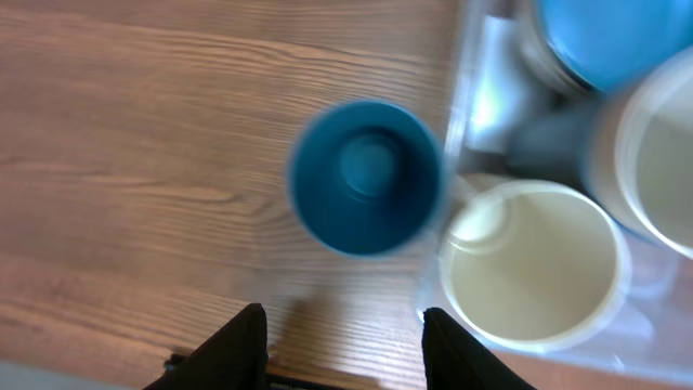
From where this photo was taken, how far away is the surface at (226, 40) (centimetres)? A rough figure will do. Leave out the unit.
36
If I drew a straight line from the surface at (541, 50) to the surface at (148, 329), how long would it be (centimetres)? A rough figure will do. Leave out the unit.
49
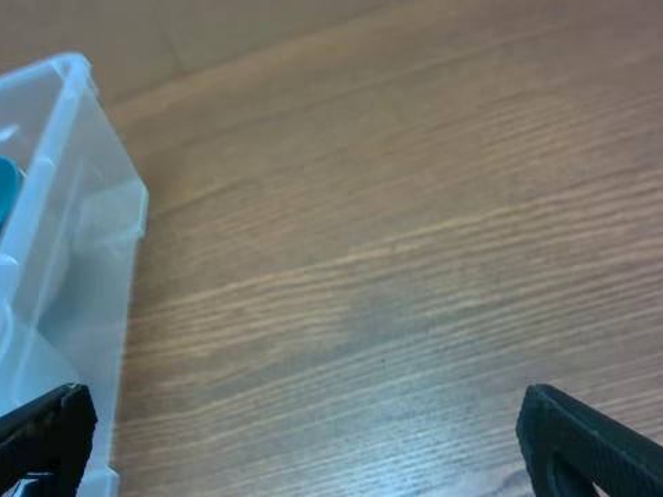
From where this photo was taken, how far away is the surface at (113, 476) (centimetres)? A rough figure will do. Leave out the unit.
26
If I drew a straight line from the surface at (229, 293) to the surface at (365, 283), how long would it be (centimetres)? A rough figure will do. Leave out the unit.
10
